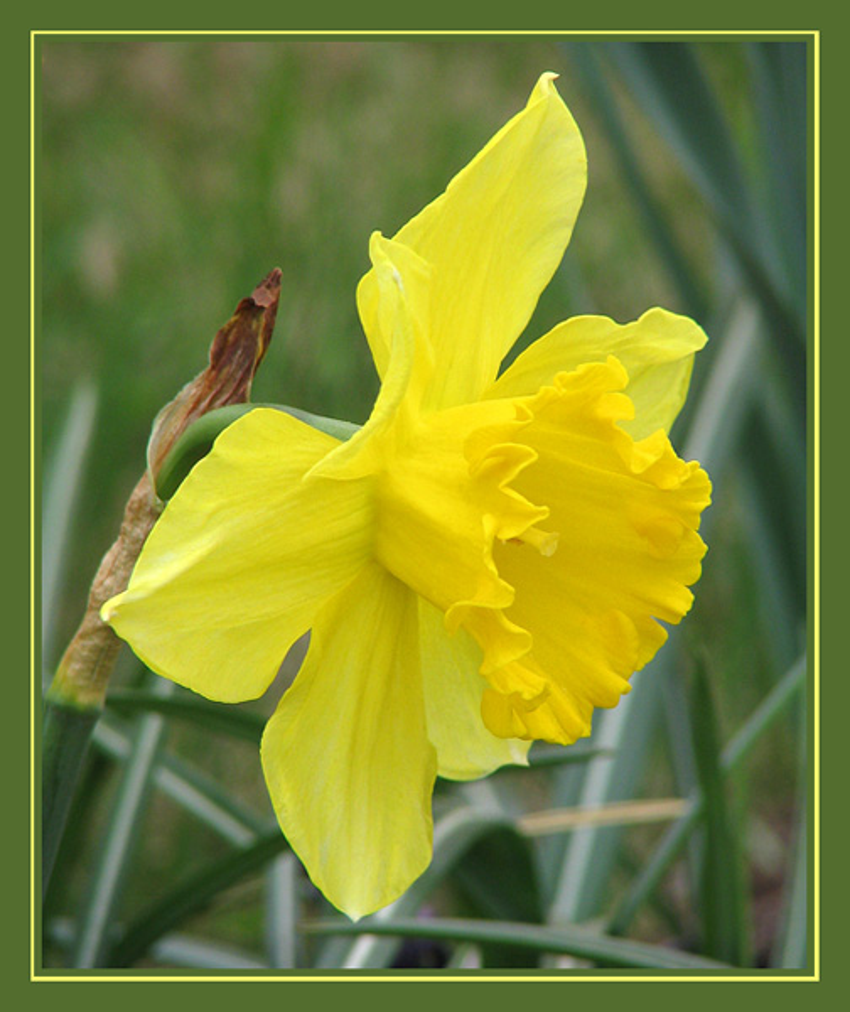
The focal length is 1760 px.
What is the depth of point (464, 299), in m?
0.23
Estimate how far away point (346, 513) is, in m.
0.22
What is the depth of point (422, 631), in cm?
23.8
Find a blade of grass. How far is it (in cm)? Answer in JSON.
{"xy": [532, 942], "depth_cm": 26.0}
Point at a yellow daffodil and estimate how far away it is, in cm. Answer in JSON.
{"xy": [441, 527], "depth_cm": 21.7}
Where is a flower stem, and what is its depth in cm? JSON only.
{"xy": [86, 677], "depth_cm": 21.5}
